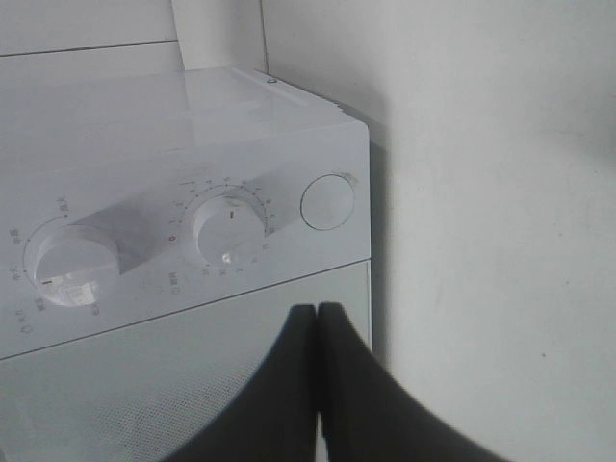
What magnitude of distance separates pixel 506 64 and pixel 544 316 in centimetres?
10.4

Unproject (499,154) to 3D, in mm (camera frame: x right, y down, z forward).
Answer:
(83, -26, 210)

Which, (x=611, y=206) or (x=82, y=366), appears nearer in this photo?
(x=611, y=206)

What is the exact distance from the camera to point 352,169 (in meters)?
0.285

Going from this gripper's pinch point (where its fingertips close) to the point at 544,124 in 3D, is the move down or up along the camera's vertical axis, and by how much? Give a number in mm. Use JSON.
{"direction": "up", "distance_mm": 65}

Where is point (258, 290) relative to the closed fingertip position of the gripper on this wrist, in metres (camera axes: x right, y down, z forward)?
(-0.031, 0.015, 0.171)

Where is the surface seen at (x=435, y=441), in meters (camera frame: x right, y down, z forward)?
(0.017, 0.030, 0.065)

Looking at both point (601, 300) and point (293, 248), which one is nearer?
point (601, 300)

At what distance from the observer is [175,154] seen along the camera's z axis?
0.242 metres

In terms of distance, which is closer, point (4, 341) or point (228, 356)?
point (4, 341)

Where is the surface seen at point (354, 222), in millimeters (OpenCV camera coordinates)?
(29, 6, 299)

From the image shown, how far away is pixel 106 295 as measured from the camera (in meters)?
0.241

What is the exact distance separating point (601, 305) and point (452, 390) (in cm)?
11.9

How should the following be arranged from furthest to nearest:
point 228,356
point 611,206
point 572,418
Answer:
point 228,356 > point 572,418 > point 611,206

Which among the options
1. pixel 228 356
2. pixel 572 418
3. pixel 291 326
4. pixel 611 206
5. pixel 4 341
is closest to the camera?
pixel 291 326

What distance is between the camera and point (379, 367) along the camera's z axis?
0.288 feet

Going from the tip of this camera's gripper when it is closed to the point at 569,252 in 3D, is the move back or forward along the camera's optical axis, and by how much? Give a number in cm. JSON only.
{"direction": "forward", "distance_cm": 6.3}

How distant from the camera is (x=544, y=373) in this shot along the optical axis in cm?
20.5

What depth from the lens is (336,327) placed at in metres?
0.102

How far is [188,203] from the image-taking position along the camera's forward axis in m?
0.253

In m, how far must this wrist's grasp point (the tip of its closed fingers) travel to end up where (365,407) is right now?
0.047

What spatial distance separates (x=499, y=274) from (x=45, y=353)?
0.232m

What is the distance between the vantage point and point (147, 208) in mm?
247

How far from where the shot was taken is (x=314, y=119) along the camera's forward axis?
0.285 metres

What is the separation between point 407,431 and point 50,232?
0.690ft

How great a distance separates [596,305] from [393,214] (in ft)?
0.477

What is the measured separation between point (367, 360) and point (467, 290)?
173 millimetres
